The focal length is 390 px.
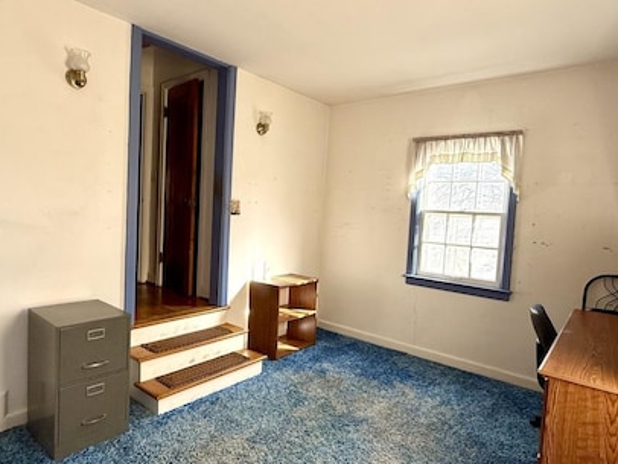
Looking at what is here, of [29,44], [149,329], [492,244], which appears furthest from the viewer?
[492,244]

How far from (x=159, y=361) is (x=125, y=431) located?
48 centimetres

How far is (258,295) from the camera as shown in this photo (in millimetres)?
3419

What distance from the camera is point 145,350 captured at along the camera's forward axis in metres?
2.63

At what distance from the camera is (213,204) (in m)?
3.30

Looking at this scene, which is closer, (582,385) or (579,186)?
(582,385)

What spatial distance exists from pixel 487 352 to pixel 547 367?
172 cm

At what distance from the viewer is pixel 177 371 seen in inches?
105

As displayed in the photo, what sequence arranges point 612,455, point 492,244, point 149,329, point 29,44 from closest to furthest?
point 612,455 → point 29,44 → point 149,329 → point 492,244

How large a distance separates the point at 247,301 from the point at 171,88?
2.18m

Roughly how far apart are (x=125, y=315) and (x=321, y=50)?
215cm

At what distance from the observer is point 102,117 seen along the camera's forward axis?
2400mm

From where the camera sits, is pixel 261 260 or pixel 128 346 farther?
pixel 261 260

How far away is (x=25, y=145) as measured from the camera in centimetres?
211

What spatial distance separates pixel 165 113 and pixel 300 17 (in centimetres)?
212

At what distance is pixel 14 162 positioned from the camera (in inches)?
81.6

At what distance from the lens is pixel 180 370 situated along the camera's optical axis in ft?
8.87

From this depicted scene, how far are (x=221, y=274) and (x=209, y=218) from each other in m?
0.52

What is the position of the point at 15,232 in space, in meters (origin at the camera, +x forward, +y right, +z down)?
(2.11, -1.59, 0.00)

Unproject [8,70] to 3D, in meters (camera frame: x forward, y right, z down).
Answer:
(2.03, -1.57, -0.84)

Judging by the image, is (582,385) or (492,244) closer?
(582,385)

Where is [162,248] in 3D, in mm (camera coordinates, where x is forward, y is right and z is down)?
(3962, -1495, 171)

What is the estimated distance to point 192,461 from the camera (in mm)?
1963
